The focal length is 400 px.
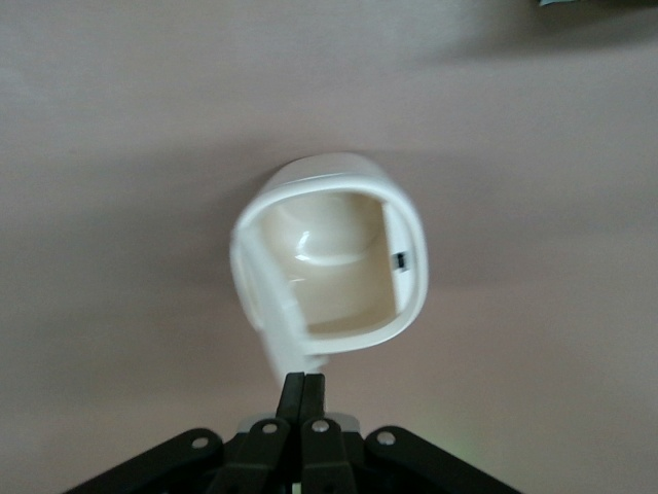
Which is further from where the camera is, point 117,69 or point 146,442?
point 146,442

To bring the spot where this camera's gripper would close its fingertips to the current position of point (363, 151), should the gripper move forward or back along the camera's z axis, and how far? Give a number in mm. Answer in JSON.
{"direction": "forward", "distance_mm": 223}

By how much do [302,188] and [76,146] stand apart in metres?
0.26

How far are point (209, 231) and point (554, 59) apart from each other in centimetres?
36.1

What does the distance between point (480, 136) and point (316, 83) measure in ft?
0.53

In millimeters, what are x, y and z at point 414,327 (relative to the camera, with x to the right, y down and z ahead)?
(94, 92, 457)

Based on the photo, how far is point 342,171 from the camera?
0.918 feet

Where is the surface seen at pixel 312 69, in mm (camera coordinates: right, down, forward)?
(-19, -158, 349)

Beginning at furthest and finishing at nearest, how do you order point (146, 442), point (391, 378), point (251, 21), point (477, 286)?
point (146, 442), point (391, 378), point (477, 286), point (251, 21)

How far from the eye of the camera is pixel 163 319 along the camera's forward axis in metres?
0.45

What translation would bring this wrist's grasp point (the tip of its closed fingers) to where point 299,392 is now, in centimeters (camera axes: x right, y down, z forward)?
(-0.2, -0.5, -2.2)

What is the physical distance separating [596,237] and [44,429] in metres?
0.71

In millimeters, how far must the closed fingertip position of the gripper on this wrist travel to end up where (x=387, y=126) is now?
277

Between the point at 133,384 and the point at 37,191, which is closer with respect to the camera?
the point at 37,191

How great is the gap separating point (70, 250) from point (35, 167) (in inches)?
3.52

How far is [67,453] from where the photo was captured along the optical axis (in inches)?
21.18

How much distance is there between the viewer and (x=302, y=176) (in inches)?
11.00

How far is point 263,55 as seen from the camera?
34.4 cm

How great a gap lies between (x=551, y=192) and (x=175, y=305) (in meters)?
0.42

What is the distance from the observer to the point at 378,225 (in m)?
0.40

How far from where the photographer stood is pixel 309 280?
0.40 metres

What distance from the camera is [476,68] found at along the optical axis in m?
0.35

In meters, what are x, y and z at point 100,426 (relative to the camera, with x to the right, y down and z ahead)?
(-0.309, 0.237, 0.519)

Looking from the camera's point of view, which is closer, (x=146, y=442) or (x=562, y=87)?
(x=562, y=87)

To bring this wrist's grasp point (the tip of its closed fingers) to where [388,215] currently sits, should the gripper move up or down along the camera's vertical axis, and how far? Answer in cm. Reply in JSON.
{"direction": "up", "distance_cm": 7.4}

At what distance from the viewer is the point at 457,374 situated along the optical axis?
0.48 m

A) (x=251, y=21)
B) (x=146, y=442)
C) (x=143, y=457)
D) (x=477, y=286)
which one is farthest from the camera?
(x=146, y=442)
